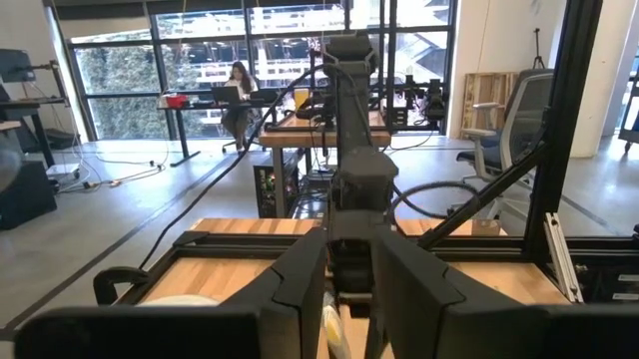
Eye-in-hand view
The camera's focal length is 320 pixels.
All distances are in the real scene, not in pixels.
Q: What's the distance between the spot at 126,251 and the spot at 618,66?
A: ~4.85m
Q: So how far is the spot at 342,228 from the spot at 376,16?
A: ~4.57m
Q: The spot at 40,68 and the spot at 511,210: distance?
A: ~4.67m
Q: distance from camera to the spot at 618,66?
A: ~3.26m
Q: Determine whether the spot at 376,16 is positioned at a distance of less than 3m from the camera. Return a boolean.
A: False
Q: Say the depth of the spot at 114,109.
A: ~4.73m
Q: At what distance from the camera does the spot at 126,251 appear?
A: ~2.34m
